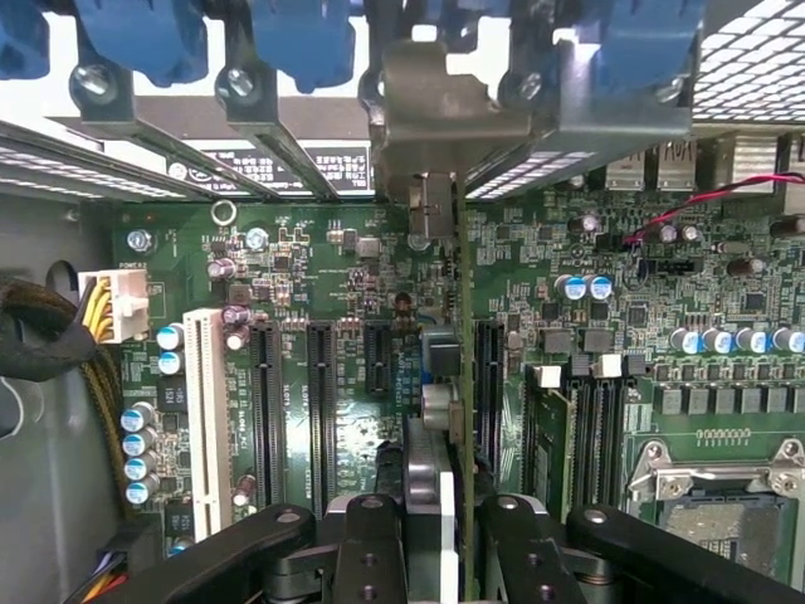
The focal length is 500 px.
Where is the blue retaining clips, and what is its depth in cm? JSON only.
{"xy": [302, 39], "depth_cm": 6.0}
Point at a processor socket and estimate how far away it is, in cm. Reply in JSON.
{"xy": [717, 502], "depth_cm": 19.4}
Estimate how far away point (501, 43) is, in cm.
6.9
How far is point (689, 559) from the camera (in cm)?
8.4
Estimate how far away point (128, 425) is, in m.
0.175
